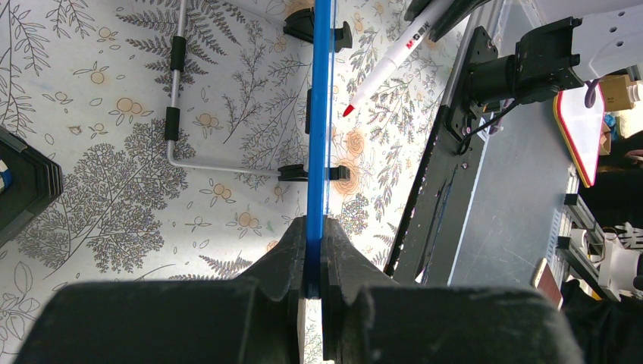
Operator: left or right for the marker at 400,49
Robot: right
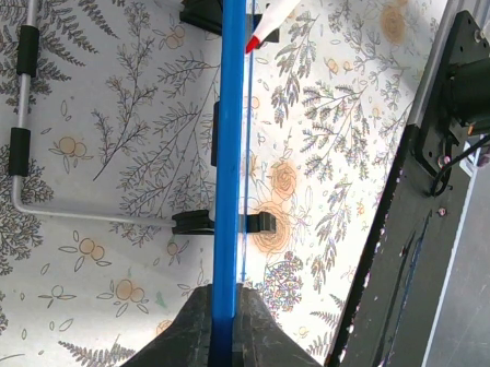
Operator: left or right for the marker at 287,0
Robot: right
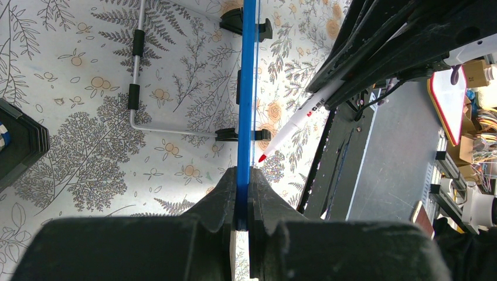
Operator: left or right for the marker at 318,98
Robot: right
